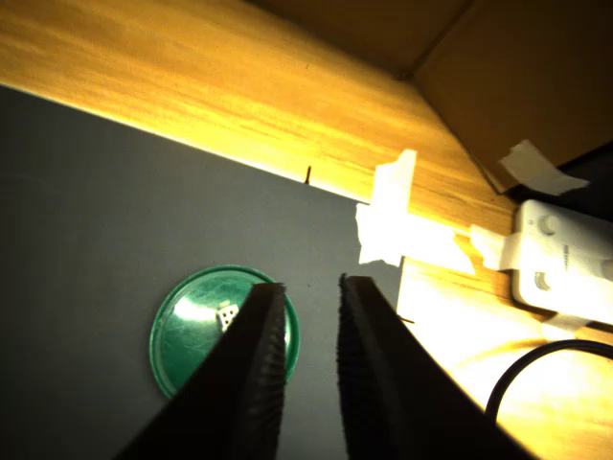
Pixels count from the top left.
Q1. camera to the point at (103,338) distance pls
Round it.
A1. Around 12 in

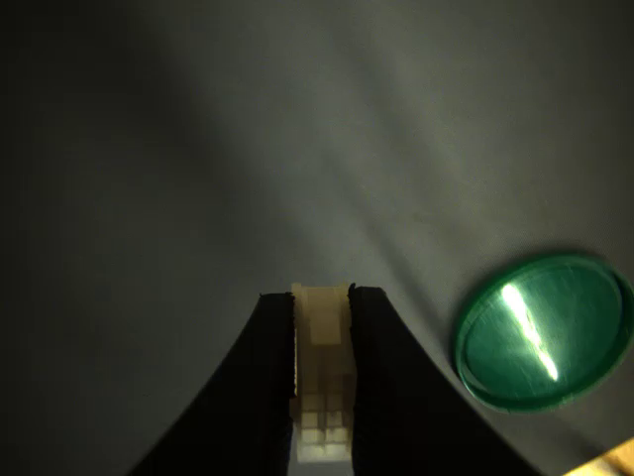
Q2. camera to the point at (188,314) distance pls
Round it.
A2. Around 9 in

